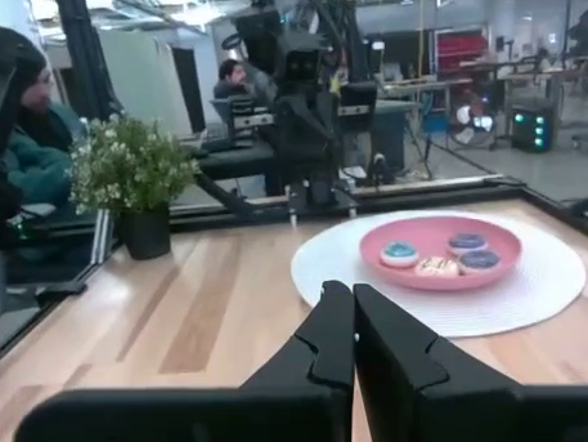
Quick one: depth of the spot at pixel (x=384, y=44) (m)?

3.541

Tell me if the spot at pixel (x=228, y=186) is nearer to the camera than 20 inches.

nope

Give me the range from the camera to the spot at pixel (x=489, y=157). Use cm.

368.7

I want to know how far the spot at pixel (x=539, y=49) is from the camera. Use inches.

135.7

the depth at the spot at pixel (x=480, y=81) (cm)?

358.0

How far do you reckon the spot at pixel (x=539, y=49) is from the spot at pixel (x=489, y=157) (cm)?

96.1

